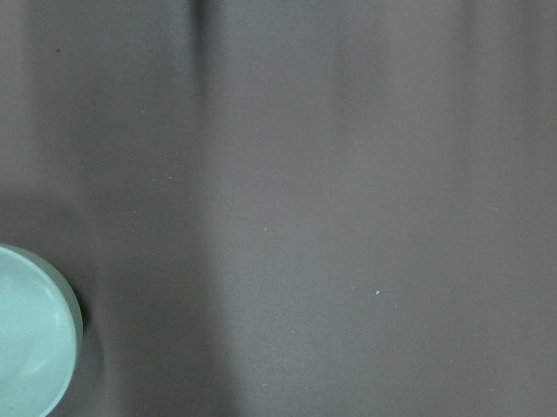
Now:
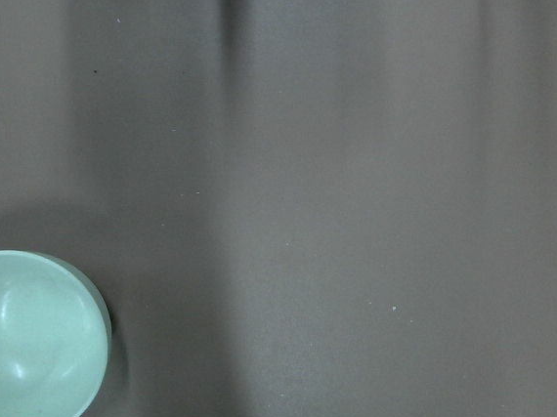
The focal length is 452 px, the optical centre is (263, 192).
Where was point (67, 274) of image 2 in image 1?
[32, 265]
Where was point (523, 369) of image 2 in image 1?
[511, 352]
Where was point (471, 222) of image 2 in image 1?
[456, 201]
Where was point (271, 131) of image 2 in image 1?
[246, 110]
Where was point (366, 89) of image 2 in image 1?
[345, 64]
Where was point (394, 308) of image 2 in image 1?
[377, 292]
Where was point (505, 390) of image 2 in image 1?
[493, 373]
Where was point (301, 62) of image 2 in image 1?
[276, 37]
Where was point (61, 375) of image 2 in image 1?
[32, 370]
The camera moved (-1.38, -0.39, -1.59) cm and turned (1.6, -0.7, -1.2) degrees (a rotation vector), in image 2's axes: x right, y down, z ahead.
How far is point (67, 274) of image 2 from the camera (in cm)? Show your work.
In image 1: (32, 265)
Lens distortion: small
Corrected for the turn = (32, 265) rotated by (-1.6, 0.7, 1.2) degrees = (36, 273)
Shift in x = 36 − 67 = -31 px
Pixels from centre = 36 − 263 = -227 px
Depth = (focal length × move right − pixels from centre × move ahead) / shift = (452 × (-1.38) − (-227) × (-1.59)) / (-31) = (-623.76 − 360.93) / (-31) = -984.69 / (-31) = 31.8 cm
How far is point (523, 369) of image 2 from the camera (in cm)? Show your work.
In image 1: (511, 352)
Lens distortion: small
Corrected for the turn = (511, 352) rotated by (-1.6, 0.7, 1.2) degrees = (517, 373)
Shift in x = 517 − 523 = -6 px, too small to triangulate
Depth by eye ≈ 36.1 cm
